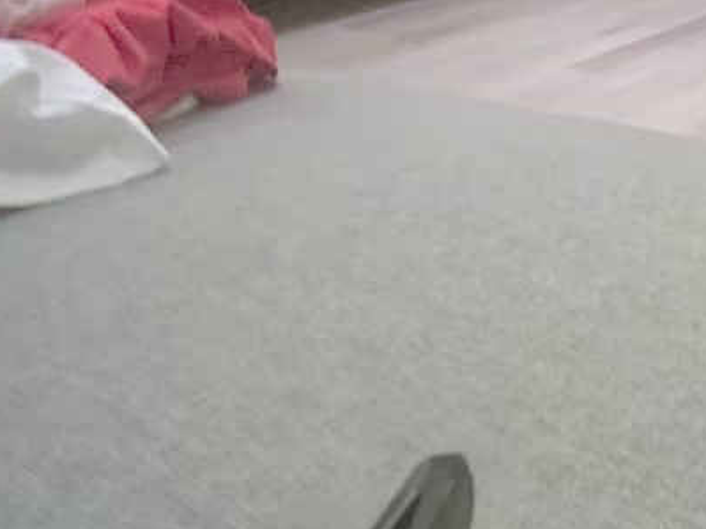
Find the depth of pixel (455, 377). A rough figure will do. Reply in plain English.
From the viewpoint of this photo, pixel (455, 377) is 20 centimetres away.

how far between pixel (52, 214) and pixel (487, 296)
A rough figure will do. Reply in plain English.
The segment joining pixel (52, 214) and pixel (487, 296) has a length of 18 centimetres.

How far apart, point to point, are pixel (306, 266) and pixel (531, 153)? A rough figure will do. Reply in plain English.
A string stretched from pixel (306, 266) to pixel (531, 153) would measure 11 centimetres.

